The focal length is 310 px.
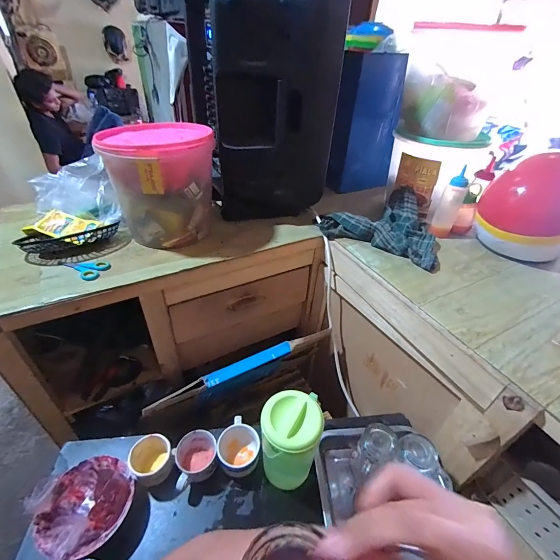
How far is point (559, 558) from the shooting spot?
1.885 ft

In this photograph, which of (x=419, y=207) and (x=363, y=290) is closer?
(x=363, y=290)

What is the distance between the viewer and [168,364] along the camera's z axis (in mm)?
854

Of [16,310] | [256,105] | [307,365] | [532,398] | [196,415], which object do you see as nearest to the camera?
[532,398]

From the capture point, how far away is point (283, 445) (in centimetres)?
51.6

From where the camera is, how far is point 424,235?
0.835m

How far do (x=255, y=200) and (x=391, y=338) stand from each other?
0.509 m

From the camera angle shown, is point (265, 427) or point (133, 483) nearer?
point (265, 427)

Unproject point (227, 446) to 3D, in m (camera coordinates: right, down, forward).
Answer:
(-0.116, 0.367, 0.681)

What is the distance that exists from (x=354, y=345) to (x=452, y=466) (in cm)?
35.6

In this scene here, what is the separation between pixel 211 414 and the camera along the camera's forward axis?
879mm

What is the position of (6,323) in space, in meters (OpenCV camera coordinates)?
(-0.513, 0.081, 0.580)

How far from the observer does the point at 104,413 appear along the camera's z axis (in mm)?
693

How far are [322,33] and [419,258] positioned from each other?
1.789ft

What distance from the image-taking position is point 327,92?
0.736 metres

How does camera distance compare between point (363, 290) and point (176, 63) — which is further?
point (176, 63)

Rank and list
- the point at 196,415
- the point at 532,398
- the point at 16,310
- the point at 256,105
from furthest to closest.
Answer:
the point at 196,415 → the point at 256,105 → the point at 16,310 → the point at 532,398

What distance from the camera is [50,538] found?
522 millimetres

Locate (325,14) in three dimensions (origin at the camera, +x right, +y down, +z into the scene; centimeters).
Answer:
(9.2, -54.0, 62.8)

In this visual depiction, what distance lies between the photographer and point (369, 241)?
2.733 feet

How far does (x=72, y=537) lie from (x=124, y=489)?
9.8 cm

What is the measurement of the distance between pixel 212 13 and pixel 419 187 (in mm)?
656

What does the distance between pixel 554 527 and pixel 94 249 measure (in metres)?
1.118
